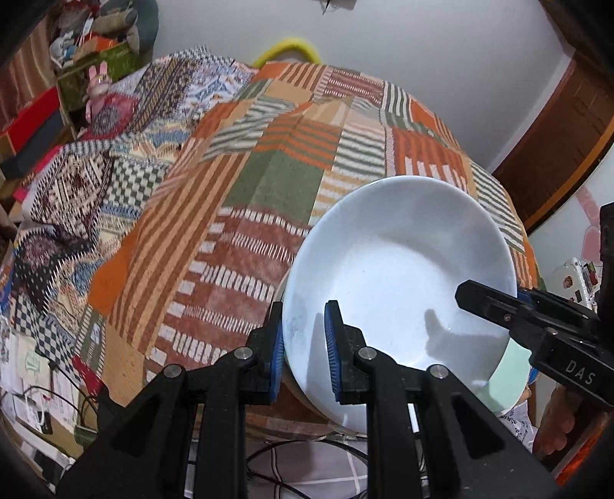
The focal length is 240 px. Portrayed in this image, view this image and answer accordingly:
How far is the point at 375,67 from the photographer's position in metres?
1.15

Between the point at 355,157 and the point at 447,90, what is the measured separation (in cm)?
167.2

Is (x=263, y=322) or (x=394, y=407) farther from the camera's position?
(x=263, y=322)

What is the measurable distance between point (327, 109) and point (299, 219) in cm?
31.1

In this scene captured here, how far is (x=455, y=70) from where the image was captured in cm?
106.6

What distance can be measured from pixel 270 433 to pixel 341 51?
165.8cm

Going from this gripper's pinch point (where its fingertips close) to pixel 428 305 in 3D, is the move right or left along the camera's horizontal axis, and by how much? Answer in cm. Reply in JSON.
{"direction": "right", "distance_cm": 8.1}

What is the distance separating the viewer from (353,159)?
329 millimetres

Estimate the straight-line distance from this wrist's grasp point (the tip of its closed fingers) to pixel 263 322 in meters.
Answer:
0.07

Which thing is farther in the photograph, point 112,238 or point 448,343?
point 112,238

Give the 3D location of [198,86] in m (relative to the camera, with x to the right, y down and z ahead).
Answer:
(-0.345, -0.510, 0.559)

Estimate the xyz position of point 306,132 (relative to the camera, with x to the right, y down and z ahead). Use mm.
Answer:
(-2, -179, 335)

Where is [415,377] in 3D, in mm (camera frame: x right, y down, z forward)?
(36, 43, 63)

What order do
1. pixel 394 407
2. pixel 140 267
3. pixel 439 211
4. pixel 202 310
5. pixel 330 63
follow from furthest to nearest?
pixel 330 63 → pixel 140 267 → pixel 202 310 → pixel 439 211 → pixel 394 407

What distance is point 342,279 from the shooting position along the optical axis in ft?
0.44

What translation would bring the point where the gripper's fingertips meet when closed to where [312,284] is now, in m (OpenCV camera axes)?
(0.003, -0.016, -0.010)

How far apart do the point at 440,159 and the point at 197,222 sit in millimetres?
419

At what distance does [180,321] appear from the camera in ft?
0.60

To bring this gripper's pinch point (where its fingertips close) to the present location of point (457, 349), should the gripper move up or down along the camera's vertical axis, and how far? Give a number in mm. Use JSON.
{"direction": "down", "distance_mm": 34}

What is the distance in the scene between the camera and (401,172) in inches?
13.38

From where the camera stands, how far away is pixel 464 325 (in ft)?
0.42

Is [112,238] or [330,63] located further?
[330,63]

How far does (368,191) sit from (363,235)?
28 mm

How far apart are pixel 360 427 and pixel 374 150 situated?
0.37m

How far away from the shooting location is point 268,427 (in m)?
0.14

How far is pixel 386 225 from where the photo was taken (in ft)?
0.45

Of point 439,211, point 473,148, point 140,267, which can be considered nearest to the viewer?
point 439,211
